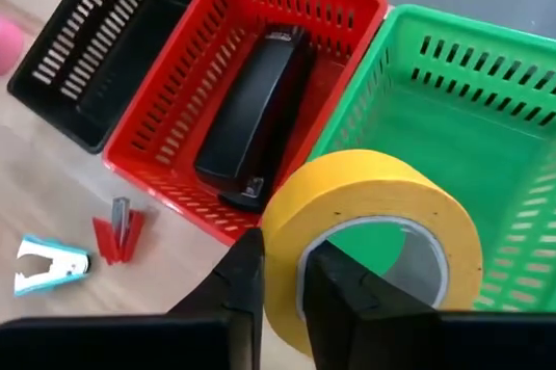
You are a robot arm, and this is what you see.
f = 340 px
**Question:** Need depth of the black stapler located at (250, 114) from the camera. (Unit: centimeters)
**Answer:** 18.5cm.

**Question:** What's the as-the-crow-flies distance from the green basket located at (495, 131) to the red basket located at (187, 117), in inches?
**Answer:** 7.6in.

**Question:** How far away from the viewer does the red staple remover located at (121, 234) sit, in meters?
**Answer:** 0.237m.

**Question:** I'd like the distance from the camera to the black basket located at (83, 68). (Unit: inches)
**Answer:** 11.1in.

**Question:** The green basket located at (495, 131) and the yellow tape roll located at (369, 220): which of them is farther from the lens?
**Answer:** The green basket.

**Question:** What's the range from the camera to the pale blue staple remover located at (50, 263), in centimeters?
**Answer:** 26.1cm.

